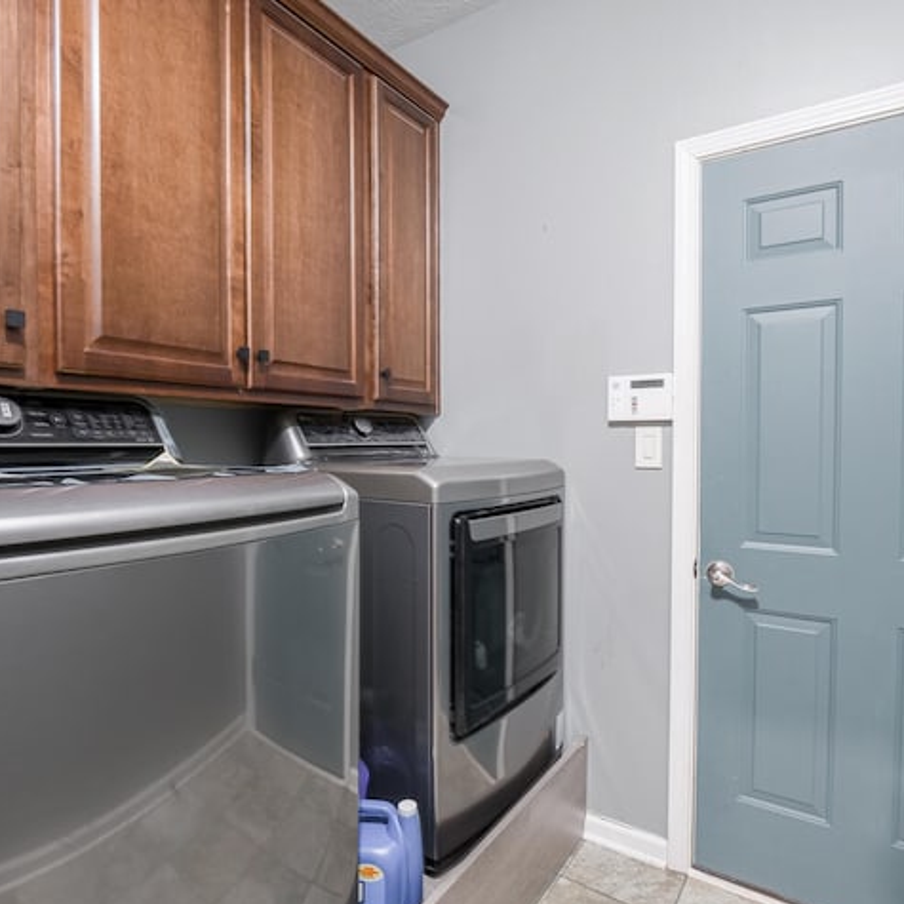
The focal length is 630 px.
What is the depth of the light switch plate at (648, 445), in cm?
192.1
